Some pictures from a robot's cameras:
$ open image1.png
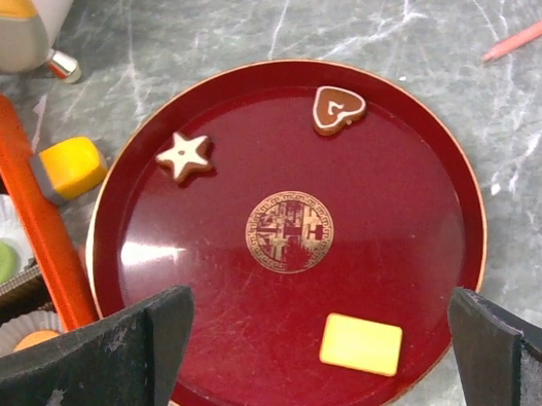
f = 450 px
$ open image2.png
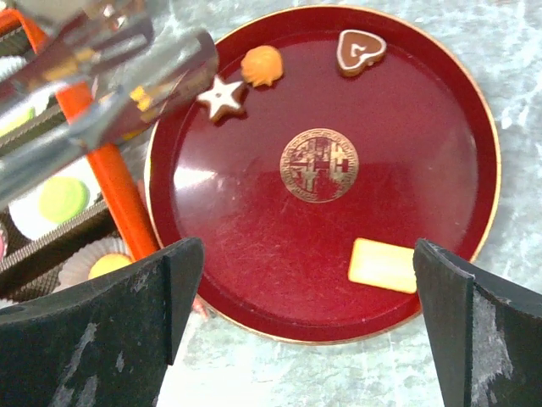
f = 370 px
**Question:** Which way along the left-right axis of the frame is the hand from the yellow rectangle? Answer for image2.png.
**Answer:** left

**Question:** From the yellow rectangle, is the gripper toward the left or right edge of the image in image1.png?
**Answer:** left

